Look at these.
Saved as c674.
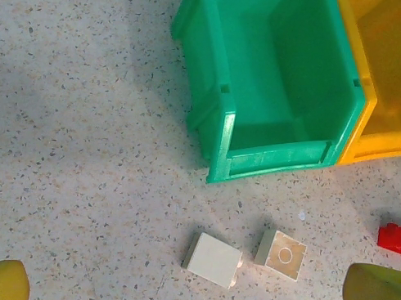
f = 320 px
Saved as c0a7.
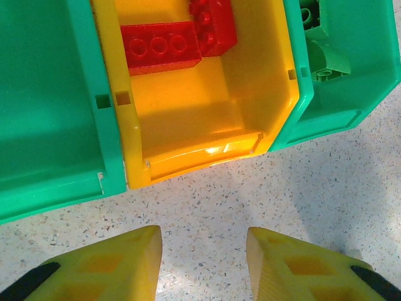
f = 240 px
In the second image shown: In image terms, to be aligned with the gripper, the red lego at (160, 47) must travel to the right.
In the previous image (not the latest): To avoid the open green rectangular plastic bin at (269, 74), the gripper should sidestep left.
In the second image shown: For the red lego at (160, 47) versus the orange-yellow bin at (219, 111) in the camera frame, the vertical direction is up.
